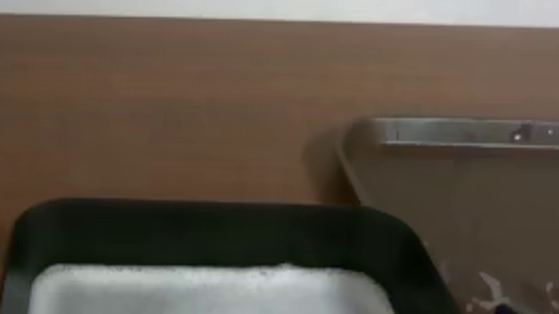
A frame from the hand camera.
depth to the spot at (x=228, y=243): 34.7 centimetres.
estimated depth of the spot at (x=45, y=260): 32.2 centimetres.
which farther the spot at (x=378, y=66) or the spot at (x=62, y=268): The spot at (x=378, y=66).
